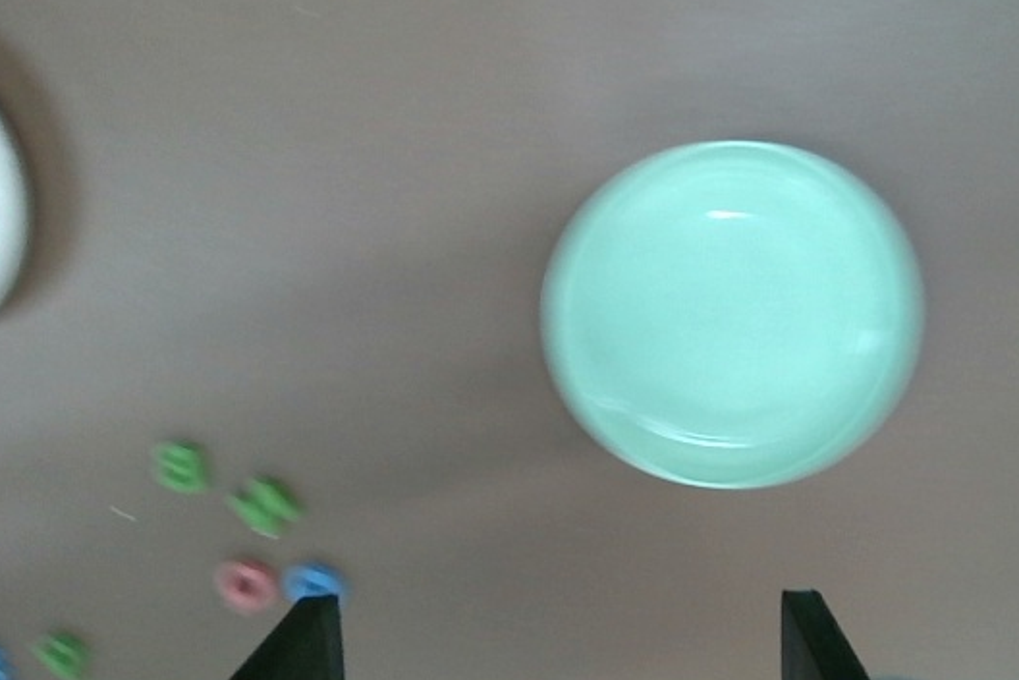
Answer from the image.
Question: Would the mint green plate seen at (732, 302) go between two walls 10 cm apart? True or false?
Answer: false

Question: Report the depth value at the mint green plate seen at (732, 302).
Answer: 0.432 m

